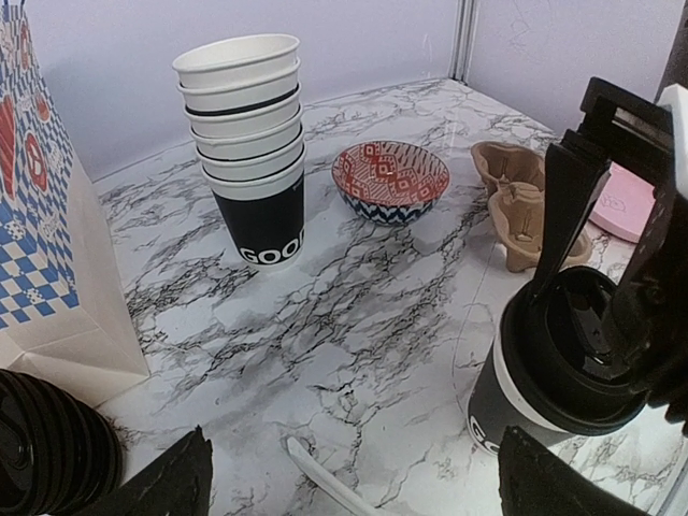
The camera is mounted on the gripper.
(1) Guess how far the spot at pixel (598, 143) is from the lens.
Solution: 112 millimetres
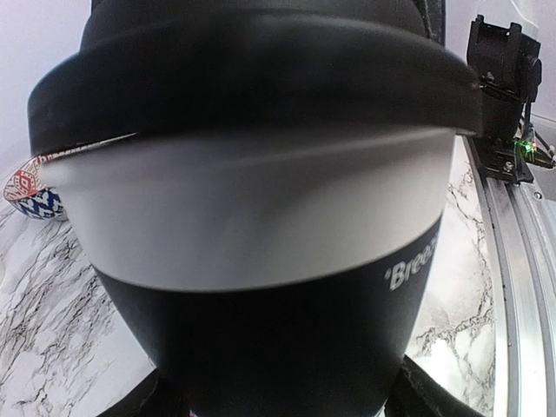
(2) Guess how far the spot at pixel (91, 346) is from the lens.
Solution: 143 millimetres
